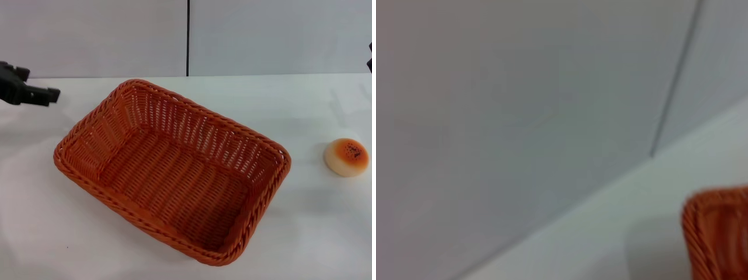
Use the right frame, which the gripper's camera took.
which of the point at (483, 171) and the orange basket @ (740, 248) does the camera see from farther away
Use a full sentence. Out of the point at (483, 171) and the orange basket @ (740, 248), the one further from the camera is the orange basket @ (740, 248).
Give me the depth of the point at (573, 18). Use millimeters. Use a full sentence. The point at (573, 18) has a depth from the camera of 254 mm.
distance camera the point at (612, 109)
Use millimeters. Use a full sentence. The distance between the lens and the point at (612, 109) is 344 mm.
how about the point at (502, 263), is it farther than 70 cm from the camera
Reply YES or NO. NO.
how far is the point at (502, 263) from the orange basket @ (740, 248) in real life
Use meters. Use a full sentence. The orange basket @ (740, 248) and the point at (502, 263) sit about 0.205 m from each other.
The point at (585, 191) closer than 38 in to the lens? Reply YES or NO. YES.
